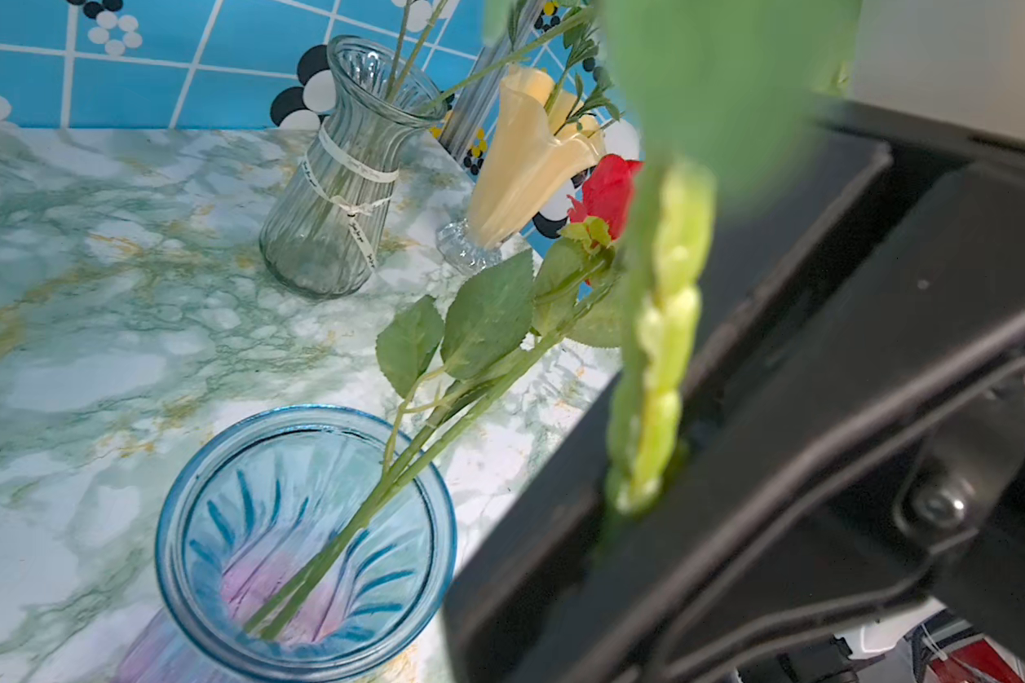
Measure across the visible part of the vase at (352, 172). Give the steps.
Real size ~ 22.1 cm
Edges: (308, 294), (393, 61)
Size in the image = sqrt((393 - 308)**2 + (294 - 61)**2) = 248 px
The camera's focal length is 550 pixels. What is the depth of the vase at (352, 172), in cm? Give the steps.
Distance = focal length * real size / size in the image = 550 * 22.1 / 248 = 49.0 cm
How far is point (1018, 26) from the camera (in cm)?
8.0
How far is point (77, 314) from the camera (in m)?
0.407
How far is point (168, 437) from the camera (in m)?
0.393
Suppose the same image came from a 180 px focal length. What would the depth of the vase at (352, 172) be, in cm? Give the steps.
Distance = focal length * real size / size in the image = 180 * 22.1 / 248 = 16.0 cm
